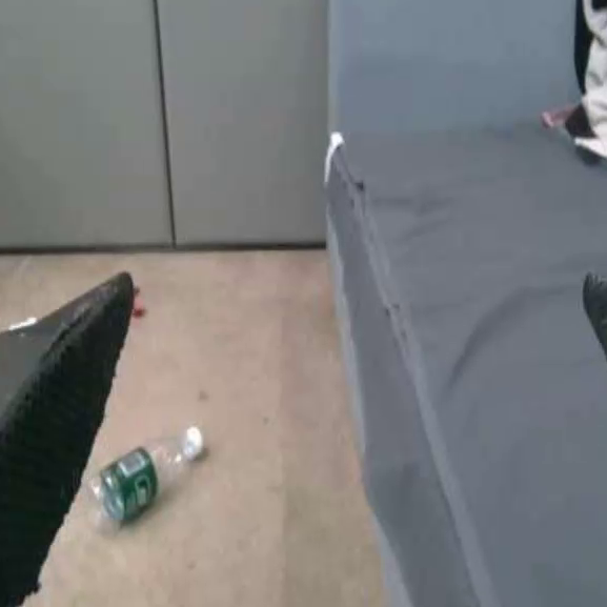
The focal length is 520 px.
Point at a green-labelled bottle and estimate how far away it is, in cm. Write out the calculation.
Location: (138, 479)
Edge pixels: (99, 505), (204, 439)
Apparent size = √((204 − 99)² + (505 − 439)²) = 124 px
True size ≈ 16.8 cm
Depth = focal length × true size / apparent size = 520 × 16.8 / 124 = 70.5 cm
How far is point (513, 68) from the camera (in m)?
1.070
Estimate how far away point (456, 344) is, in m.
0.414
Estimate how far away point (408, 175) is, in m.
0.750
